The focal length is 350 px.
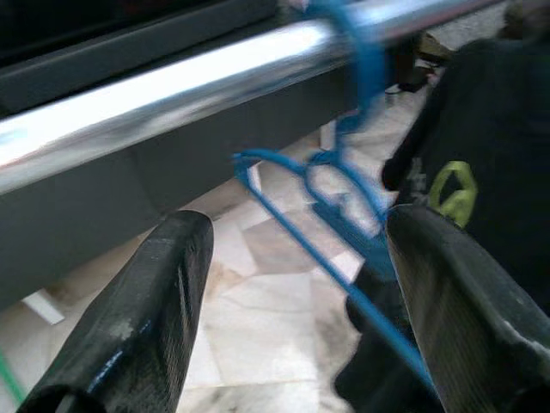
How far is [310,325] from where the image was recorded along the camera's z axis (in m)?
0.930

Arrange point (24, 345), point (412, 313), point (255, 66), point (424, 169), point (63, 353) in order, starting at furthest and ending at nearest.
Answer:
point (24, 345) > point (424, 169) > point (255, 66) > point (412, 313) > point (63, 353)

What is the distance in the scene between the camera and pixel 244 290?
102.9 centimetres

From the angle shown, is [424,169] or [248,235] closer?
[424,169]

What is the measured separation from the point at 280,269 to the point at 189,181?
0.377m

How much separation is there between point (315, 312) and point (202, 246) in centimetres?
91.8

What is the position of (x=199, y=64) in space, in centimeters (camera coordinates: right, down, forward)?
(-2.5, -4.5, 11.1)

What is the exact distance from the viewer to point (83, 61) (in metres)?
0.818

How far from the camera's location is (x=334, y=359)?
33.96 inches

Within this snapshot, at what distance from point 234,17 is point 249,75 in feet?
3.212

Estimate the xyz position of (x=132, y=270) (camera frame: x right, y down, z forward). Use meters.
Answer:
(-0.027, 0.012, 0.066)

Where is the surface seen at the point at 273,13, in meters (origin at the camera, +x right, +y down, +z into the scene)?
(-0.012, -0.569, 1.033)

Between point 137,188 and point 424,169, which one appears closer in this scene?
point 424,169

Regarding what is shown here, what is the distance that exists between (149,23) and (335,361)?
956 mm

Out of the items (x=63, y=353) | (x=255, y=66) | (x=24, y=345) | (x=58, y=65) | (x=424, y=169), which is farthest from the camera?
(x=24, y=345)

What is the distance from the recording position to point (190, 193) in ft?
3.183

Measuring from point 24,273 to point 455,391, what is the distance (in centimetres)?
96.4

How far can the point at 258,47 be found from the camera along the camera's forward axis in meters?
0.115

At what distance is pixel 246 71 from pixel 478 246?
84mm

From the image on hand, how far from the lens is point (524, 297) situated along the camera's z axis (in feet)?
0.208

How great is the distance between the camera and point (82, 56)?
32.04 inches

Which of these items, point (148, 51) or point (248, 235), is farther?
point (248, 235)

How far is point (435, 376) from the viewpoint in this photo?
2.97 inches
